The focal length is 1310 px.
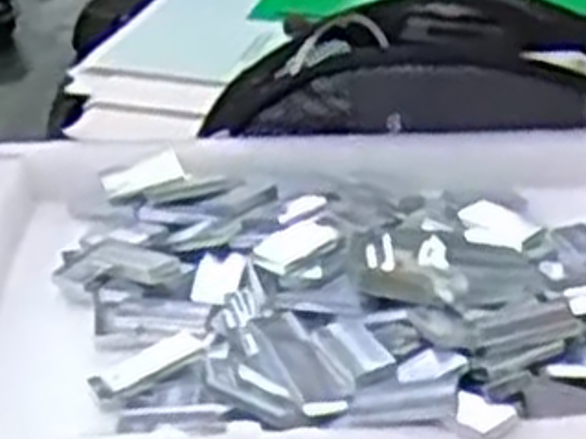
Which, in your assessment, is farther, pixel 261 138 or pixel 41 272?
pixel 261 138

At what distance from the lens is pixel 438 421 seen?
495 mm

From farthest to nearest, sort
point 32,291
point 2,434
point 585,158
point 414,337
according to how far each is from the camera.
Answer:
point 585,158
point 32,291
point 414,337
point 2,434

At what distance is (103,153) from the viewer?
2.441 ft

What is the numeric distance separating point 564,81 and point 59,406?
13.66 inches

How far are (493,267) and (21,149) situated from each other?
0.901 feet

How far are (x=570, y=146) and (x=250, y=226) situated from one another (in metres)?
0.190

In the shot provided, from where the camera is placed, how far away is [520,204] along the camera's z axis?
69.2cm

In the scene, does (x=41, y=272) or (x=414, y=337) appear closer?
(x=414, y=337)

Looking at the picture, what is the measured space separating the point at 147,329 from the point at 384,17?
30.3 cm

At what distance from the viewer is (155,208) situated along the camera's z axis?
2.229 feet

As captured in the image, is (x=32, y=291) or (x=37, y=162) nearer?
(x=32, y=291)

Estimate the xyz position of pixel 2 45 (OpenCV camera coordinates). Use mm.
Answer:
(-212, -127, 992)

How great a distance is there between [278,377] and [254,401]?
18 millimetres

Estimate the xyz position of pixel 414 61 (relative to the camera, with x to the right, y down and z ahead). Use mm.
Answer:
(67, -87, 726)

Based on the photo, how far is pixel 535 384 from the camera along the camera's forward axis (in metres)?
0.513

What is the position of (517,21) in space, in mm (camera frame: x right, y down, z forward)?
(145, -128, 846)

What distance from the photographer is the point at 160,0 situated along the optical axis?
1.055m

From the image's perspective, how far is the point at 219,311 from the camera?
60.1 centimetres

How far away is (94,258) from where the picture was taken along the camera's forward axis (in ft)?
2.110

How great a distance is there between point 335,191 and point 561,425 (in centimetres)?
23.3

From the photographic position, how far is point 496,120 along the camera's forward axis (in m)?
0.726

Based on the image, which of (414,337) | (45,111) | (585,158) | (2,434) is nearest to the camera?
(2,434)
